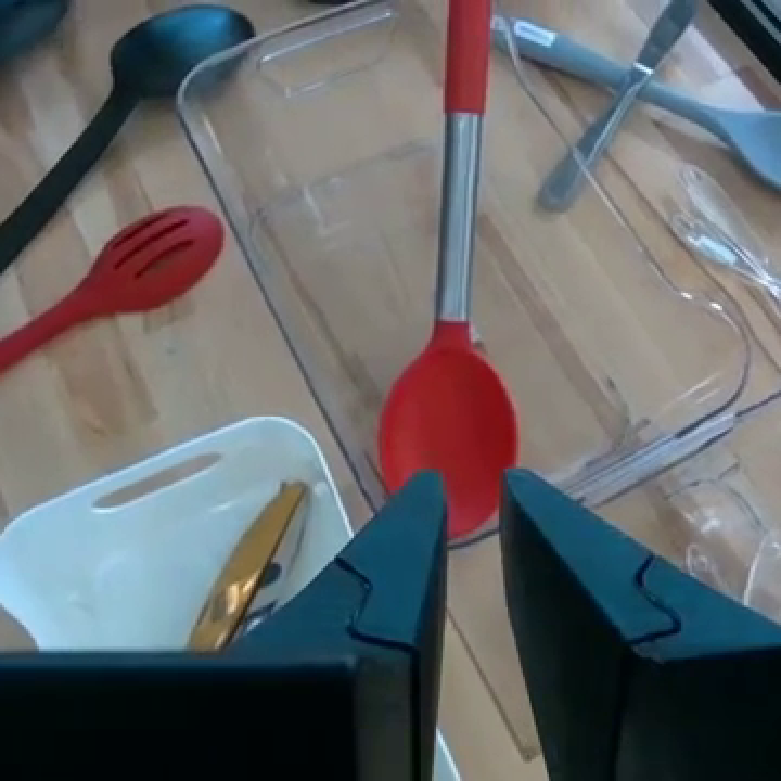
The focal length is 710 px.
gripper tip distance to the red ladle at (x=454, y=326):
26.7 centimetres
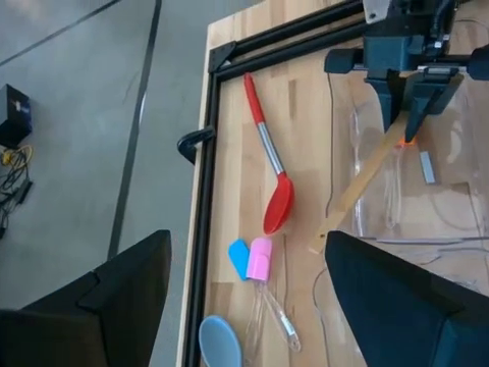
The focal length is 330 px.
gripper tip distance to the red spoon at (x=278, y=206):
36.6 centimetres
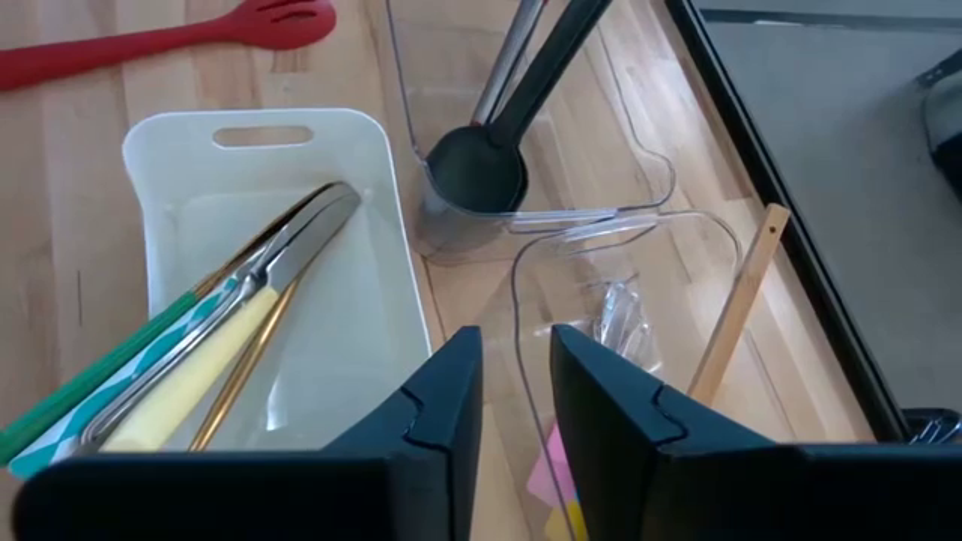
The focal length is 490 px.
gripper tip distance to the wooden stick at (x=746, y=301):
26.4 centimetres
